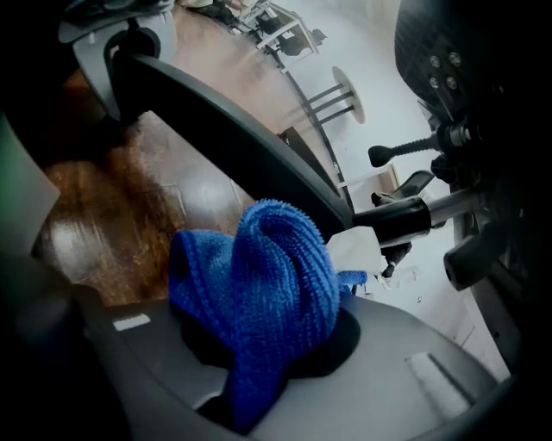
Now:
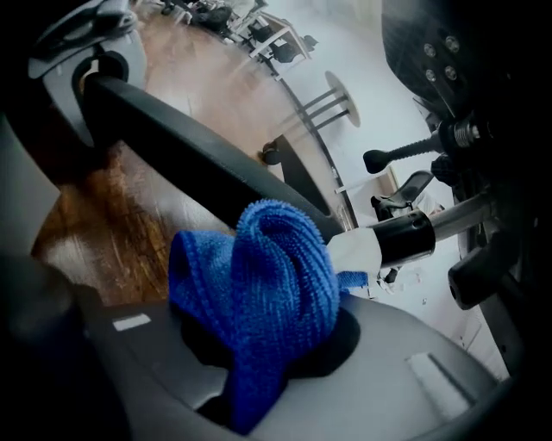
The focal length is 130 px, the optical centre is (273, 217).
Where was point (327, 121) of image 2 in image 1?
[331, 116]
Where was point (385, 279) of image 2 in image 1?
[383, 274]
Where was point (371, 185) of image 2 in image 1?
[372, 182]
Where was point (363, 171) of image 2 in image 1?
[367, 166]
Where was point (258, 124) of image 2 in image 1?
[266, 115]
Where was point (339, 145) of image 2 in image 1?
[342, 140]
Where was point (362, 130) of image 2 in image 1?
[366, 126]
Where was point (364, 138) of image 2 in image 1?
[367, 135]
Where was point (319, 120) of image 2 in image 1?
[323, 114]
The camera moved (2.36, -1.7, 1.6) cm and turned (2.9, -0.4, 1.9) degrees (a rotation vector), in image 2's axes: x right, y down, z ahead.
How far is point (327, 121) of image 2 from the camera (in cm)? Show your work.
Match in image 1: (331, 116)
Lens distortion: too large to triangulate
Depth ≈ 189.9 cm
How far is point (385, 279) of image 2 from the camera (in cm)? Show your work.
Match in image 1: (383, 274)
Lens distortion: too large to triangulate
Depth ≈ 85.7 cm
